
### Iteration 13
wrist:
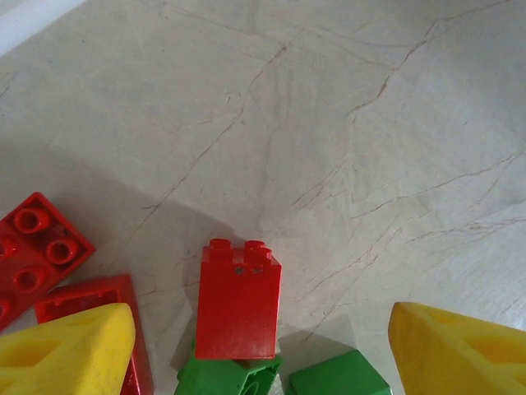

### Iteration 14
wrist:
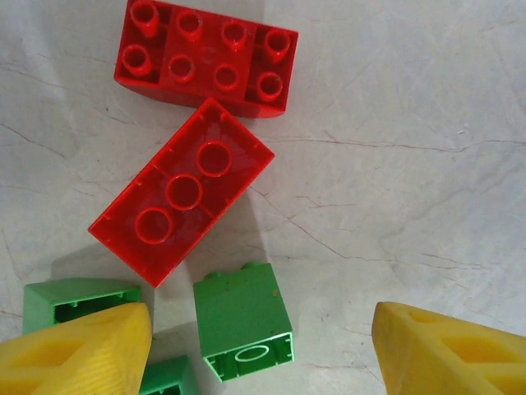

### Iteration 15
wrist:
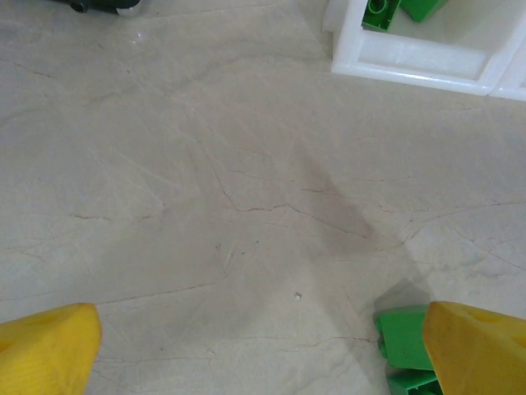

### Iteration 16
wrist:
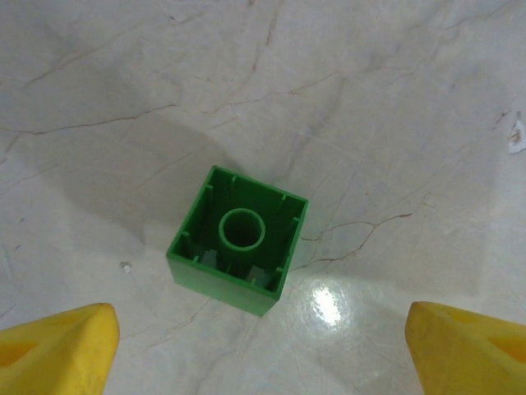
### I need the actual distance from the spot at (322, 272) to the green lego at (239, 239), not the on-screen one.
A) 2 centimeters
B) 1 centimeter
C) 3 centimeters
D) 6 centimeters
C) 3 centimeters

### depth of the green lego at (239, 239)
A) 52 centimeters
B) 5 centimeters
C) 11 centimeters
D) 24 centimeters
C) 11 centimeters

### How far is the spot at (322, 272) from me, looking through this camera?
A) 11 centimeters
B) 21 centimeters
A) 11 centimeters

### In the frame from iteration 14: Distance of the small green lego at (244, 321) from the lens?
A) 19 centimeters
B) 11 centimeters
B) 11 centimeters

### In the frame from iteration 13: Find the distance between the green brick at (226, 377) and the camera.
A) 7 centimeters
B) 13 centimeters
B) 13 centimeters

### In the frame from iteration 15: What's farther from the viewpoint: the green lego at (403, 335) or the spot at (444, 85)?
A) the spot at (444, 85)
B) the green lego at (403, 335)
A) the spot at (444, 85)

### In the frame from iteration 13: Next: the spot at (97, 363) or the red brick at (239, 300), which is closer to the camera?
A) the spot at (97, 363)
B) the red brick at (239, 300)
A) the spot at (97, 363)

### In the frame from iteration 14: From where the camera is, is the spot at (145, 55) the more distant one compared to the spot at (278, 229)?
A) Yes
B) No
B) No

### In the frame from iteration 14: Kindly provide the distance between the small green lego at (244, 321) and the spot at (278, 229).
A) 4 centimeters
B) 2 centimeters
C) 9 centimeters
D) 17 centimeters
A) 4 centimeters

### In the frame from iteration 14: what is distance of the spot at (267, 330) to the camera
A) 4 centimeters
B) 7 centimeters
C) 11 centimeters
C) 11 centimeters

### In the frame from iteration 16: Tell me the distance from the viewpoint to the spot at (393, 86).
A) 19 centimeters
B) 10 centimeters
B) 10 centimeters

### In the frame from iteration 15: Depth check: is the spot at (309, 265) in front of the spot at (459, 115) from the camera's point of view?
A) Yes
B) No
A) Yes

